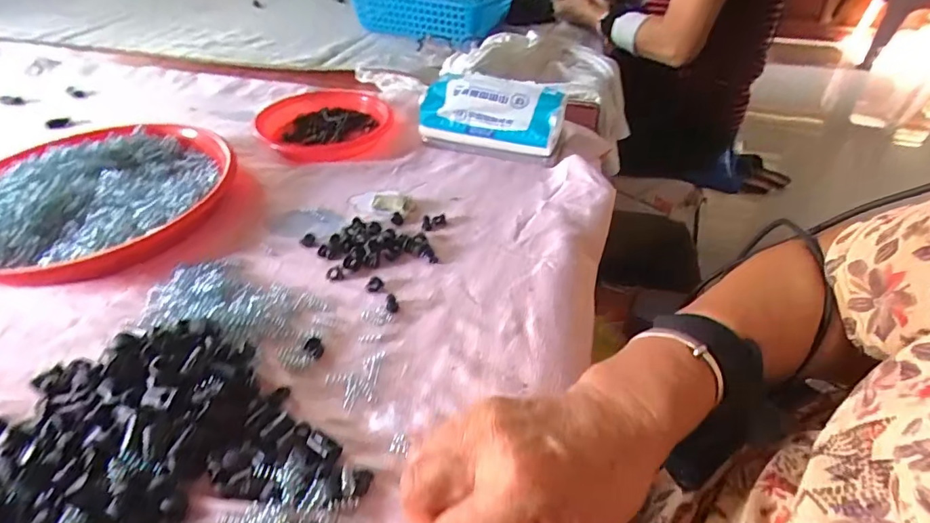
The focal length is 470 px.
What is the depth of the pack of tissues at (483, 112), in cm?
54.9
